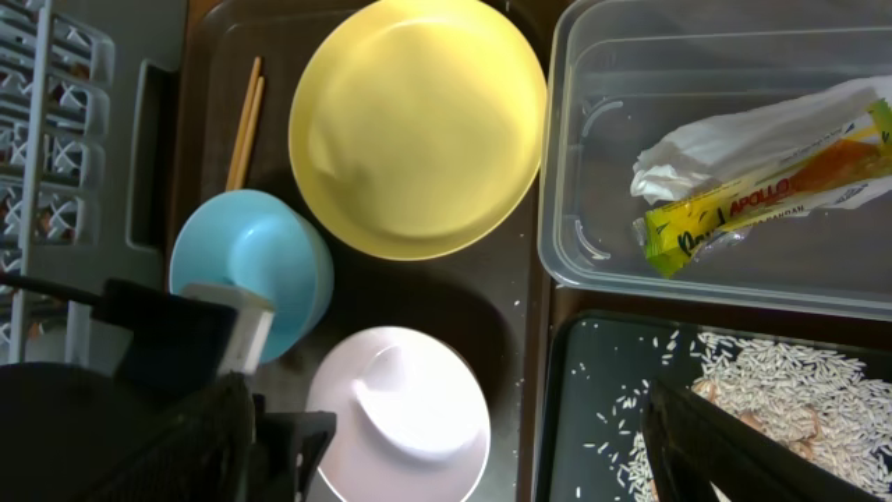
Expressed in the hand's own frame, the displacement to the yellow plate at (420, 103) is 1.7 cm to the left, 3.1 cm up and 26.4 cm forward.
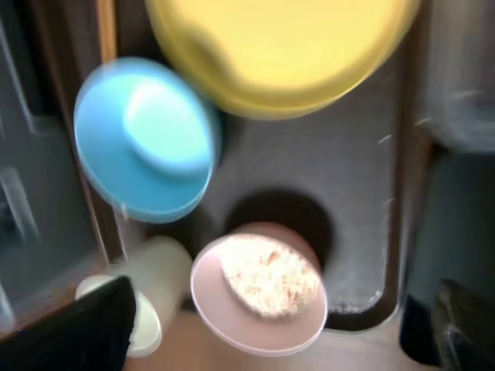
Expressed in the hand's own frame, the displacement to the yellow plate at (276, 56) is 0.3 cm to the left, 5.4 cm up and 19.9 cm forward.
